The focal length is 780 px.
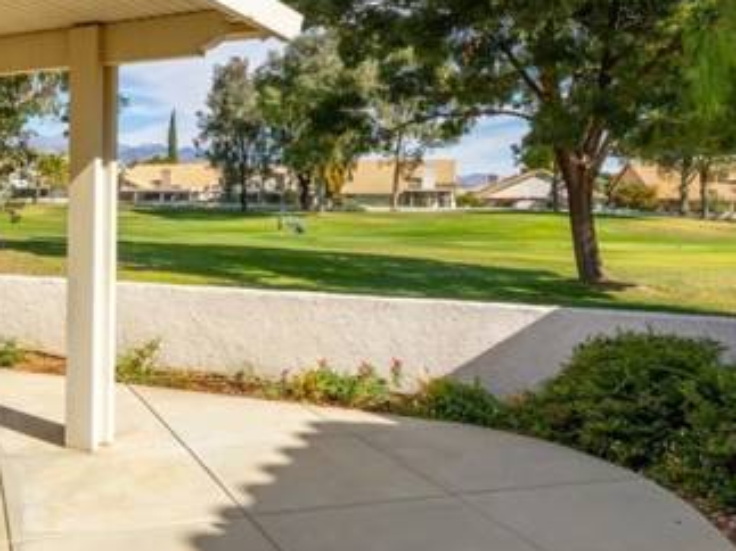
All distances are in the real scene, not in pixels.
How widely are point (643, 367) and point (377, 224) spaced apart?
30072mm

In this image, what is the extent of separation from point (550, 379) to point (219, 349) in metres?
2.65

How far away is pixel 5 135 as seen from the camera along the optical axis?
47.1ft

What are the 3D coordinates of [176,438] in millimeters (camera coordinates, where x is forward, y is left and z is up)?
(5319, 1327, -1113)

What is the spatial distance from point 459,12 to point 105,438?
800cm

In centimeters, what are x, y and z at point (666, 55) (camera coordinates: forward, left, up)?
(1122, -369, 291)

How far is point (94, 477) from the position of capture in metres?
4.48

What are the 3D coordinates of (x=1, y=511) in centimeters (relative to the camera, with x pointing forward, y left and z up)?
(389, 191, -125)

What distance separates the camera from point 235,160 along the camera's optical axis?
5254 centimetres

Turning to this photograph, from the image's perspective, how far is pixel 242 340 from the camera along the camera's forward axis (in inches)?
273

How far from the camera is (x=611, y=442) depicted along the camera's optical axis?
5702mm

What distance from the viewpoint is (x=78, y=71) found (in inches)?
182

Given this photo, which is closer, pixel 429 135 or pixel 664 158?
pixel 664 158

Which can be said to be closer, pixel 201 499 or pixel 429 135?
pixel 201 499

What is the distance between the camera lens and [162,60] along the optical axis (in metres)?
4.55

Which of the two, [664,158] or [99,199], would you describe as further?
[664,158]

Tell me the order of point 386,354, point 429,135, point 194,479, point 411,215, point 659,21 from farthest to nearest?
1. point 411,215
2. point 429,135
3. point 659,21
4. point 386,354
5. point 194,479

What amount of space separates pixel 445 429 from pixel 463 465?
30.6 inches

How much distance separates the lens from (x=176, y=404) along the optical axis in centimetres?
616

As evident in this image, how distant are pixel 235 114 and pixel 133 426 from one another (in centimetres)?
4495

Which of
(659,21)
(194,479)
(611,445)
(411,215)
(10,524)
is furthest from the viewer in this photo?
(411,215)

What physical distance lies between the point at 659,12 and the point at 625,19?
0.42m

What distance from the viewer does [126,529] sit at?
3842 millimetres
